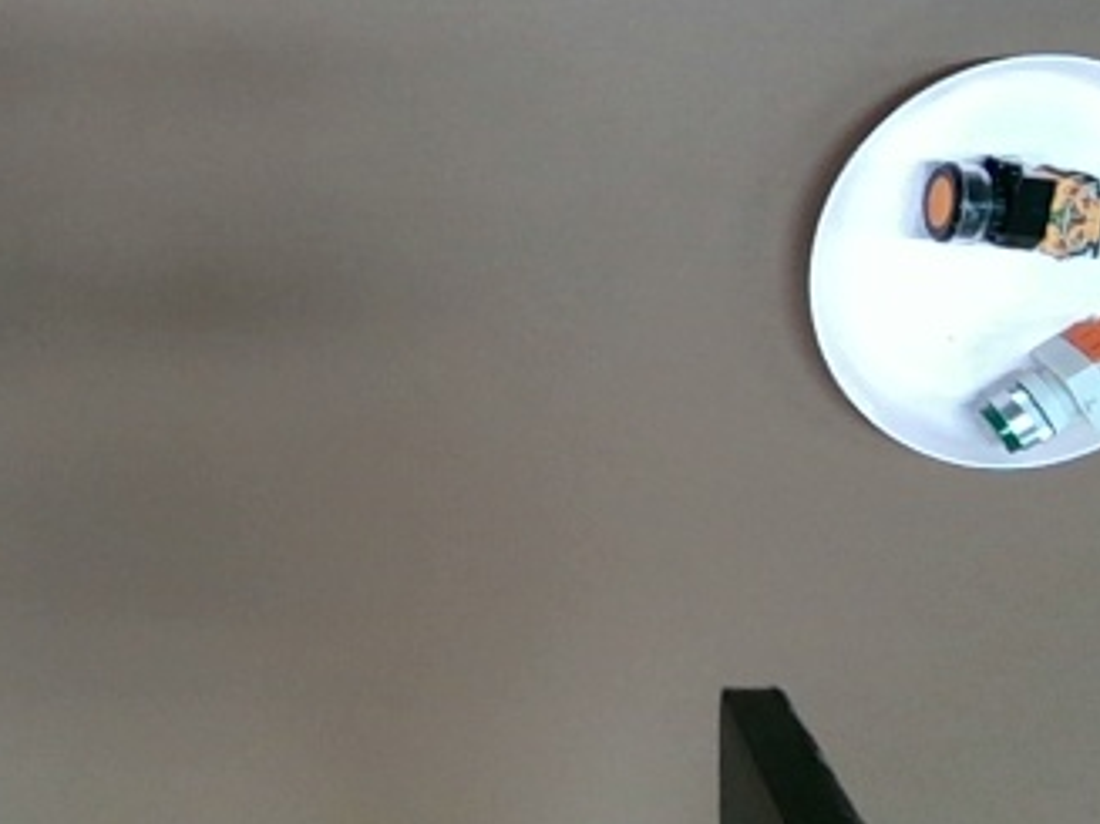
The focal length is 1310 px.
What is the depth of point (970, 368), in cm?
58.3
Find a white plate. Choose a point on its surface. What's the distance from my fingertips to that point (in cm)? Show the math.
Where the fingertips would meet: pixel (336, 717), depth ≈ 16.4 cm
White plate: pixel (926, 321), depth ≈ 57.8 cm
Forward = object depth - fingertip depth = 57.8 - 16.4 = 41.4 cm
Right of the fingertips ≈ 23.5 cm
Down from the fingertips ≈ -2.5 cm
Straight-line distance = sqrt(forward^2 + right^2 + down^2) = sqrt(41.4^2 + 23.5^2 + (-2.5)^2) = 47.7 cm
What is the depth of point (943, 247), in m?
0.569
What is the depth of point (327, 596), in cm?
62.3
